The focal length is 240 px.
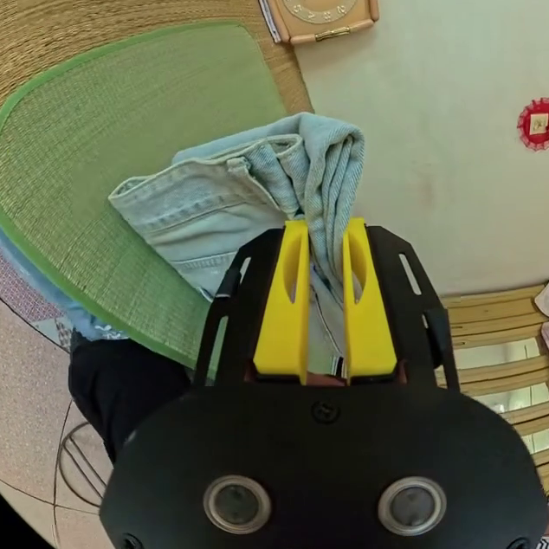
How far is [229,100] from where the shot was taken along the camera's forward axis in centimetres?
51.1

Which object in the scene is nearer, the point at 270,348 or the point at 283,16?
the point at 270,348

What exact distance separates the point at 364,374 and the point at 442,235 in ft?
5.135

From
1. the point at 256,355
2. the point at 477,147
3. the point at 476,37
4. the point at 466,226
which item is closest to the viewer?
the point at 256,355

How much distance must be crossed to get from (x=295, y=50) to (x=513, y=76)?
39.92 inches

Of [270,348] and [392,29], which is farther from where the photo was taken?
[392,29]

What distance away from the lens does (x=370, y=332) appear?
0.232 ft

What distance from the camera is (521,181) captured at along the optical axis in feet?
2.501

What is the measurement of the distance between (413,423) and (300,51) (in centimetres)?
122.7

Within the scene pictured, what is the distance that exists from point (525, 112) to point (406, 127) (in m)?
0.627

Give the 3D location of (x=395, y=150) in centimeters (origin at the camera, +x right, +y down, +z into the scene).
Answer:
(57.1, -59.3, 95.9)

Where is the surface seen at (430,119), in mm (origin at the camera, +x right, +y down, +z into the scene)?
(683, -685, 773)

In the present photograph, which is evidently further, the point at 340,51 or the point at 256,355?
the point at 340,51

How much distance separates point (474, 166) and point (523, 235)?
678mm

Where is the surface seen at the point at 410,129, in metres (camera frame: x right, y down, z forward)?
(0.611, -0.658, 0.851)

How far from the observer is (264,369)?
0.231ft

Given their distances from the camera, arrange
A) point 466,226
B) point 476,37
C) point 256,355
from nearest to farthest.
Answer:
point 256,355, point 476,37, point 466,226

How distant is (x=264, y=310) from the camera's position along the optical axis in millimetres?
83

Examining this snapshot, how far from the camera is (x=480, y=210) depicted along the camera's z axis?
100.8 cm

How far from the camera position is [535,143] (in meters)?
0.585

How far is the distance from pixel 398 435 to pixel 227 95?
0.677 metres

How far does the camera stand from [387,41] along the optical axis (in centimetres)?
59.4

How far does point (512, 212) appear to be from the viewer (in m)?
0.916
